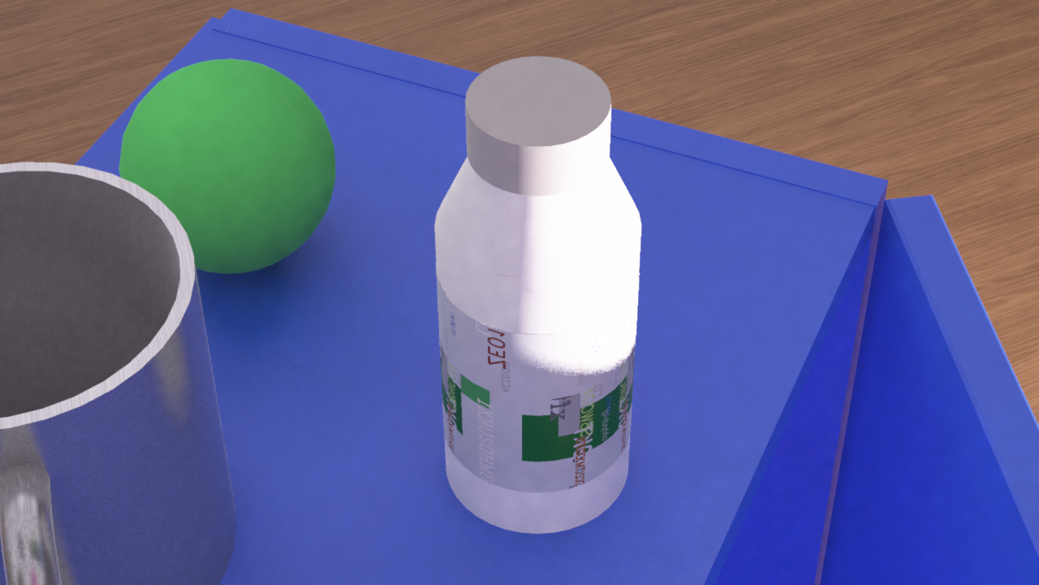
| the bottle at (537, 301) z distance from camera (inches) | 16 |
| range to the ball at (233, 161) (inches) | 19 |
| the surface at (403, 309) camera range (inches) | 20 |
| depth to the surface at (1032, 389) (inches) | 51 |
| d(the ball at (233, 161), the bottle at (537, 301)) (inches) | 5 |
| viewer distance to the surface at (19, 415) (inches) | 15 |
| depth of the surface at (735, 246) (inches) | 21 |
